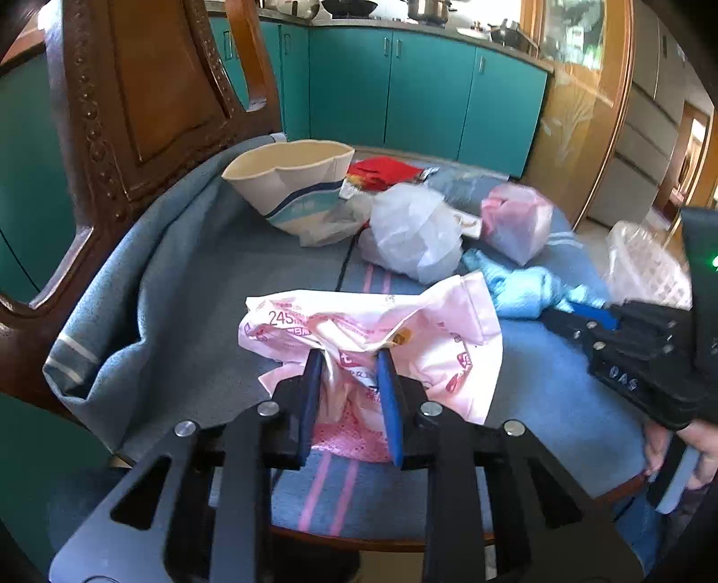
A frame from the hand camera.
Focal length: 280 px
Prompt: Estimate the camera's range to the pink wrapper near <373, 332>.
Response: 11.7 cm

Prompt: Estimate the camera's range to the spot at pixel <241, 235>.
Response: 25.1 cm

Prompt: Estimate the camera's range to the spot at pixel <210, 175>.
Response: 18.7 cm

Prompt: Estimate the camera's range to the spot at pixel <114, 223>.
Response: 12.2 cm

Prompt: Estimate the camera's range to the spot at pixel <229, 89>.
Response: 21.1 cm

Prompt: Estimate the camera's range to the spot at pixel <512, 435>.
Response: 6.0 cm

